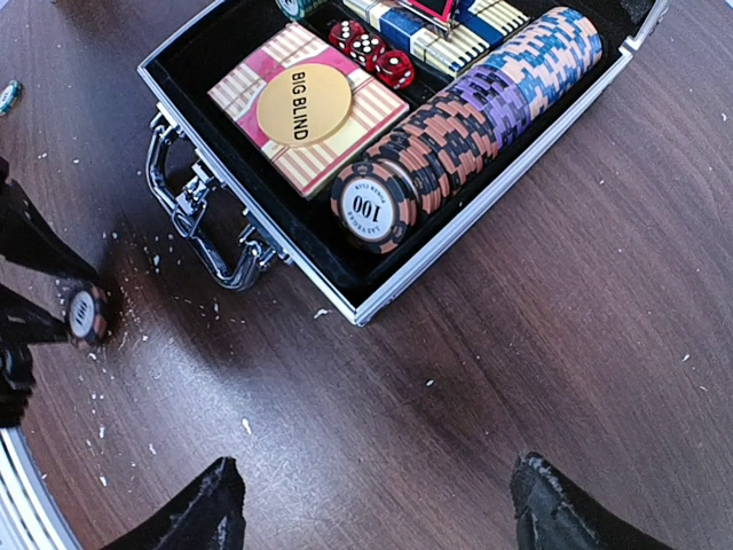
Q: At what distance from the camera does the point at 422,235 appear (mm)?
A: The depth is 157 millimeters.
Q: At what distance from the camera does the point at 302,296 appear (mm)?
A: The depth is 185 millimeters.
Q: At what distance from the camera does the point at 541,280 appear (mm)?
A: The depth is 175 millimeters.
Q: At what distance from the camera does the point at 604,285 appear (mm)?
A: The depth is 171 millimeters.
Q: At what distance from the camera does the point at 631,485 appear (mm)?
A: The depth is 151 millimeters.
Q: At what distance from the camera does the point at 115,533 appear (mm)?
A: The depth is 170 millimeters.
